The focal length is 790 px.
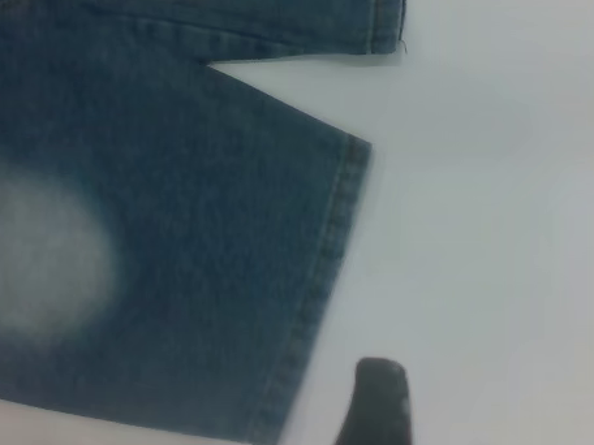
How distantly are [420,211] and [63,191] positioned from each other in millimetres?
219

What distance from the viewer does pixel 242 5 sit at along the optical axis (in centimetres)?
51.1

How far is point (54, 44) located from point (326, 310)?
0.251m

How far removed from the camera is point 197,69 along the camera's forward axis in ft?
1.645

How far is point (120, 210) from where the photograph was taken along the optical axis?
485 mm

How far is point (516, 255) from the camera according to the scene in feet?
1.465

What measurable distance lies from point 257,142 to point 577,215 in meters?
0.192

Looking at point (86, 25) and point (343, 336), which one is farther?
point (86, 25)

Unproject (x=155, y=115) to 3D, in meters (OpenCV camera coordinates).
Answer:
(-0.088, -0.067, 0.497)

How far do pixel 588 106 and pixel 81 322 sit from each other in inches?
12.75

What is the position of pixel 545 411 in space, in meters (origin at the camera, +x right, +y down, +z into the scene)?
(0.132, 0.101, 0.423)

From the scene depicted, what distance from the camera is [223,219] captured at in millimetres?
474

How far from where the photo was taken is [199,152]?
0.487 metres

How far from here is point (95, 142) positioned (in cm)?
49.9

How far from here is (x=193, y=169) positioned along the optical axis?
484 mm

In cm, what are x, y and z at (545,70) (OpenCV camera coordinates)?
(15.0, -9.2, 47.4)

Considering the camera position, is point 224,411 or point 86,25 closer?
point 224,411

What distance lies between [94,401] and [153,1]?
256mm

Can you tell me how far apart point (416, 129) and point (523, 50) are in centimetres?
8.3

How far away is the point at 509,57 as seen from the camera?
0.480 m
